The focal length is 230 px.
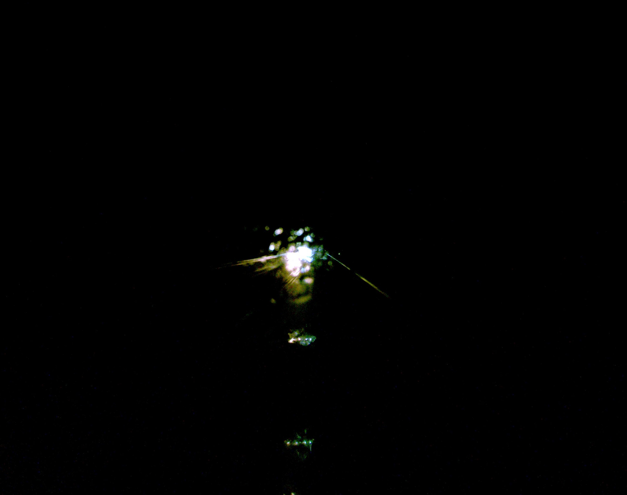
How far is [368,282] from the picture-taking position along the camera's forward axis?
10.2 meters

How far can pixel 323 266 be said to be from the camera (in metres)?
19.2

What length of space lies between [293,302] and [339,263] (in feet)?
52.7

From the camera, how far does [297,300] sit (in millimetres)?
7001

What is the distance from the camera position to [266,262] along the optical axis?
1009 inches

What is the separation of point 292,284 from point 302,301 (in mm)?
3281

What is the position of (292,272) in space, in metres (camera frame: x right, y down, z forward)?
(-1.64, 1.68, 15.17)

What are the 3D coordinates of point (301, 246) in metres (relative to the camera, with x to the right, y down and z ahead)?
(-2.50, 0.00, 35.93)

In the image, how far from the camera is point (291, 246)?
1407 inches

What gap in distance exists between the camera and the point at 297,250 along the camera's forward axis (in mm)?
35883

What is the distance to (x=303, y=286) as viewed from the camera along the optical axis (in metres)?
9.29

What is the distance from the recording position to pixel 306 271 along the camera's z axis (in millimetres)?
15781

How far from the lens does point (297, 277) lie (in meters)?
12.6

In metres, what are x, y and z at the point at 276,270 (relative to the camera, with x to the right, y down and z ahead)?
(-2.88, 1.66, 16.21)
